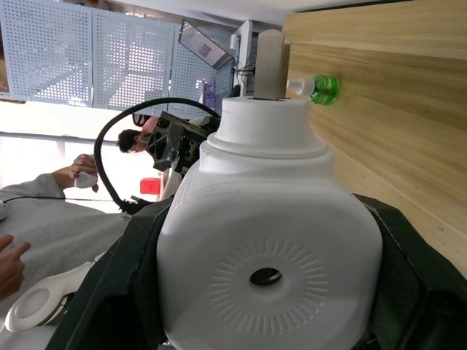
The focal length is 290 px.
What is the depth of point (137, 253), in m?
0.063
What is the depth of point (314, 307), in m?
0.071
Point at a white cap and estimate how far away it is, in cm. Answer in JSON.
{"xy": [302, 87], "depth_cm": 42.4}
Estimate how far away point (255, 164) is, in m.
0.067
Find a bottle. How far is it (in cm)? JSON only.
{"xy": [322, 87], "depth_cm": 43.2}
